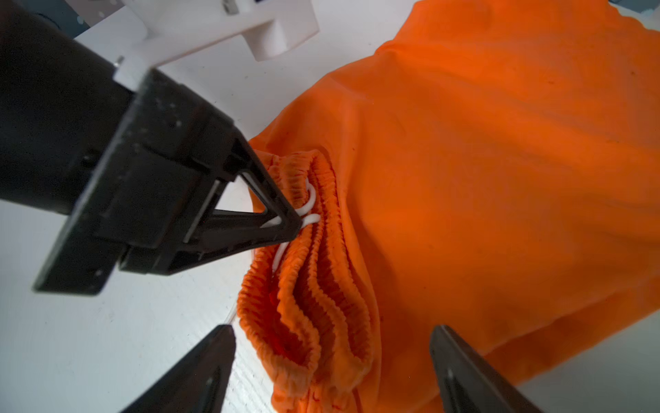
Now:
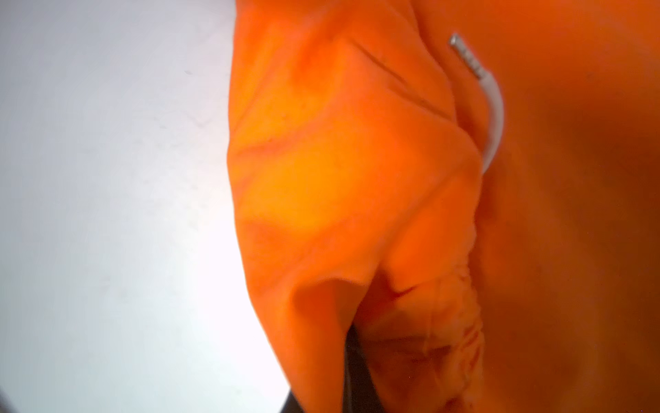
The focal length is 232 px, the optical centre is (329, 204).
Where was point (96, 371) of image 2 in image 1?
[67, 373]
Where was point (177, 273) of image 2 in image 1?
[152, 298]
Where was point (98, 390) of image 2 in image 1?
[63, 390]
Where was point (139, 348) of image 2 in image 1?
[107, 354]
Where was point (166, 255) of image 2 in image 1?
[148, 285]
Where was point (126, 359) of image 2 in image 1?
[94, 363]
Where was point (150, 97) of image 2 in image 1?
hidden
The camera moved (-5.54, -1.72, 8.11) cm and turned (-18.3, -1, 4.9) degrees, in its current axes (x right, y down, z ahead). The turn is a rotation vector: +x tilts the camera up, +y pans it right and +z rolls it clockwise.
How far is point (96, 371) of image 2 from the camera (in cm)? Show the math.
Match in image 1: (67, 373)
Lens distortion: small, but non-square pixels can throw off triangulation
Estimated depth ≈ 14.1 cm
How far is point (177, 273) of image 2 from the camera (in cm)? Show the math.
Match in image 1: (152, 298)
Lens distortion: small, but non-square pixels can throw off triangulation
Estimated depth ≈ 13.6 cm
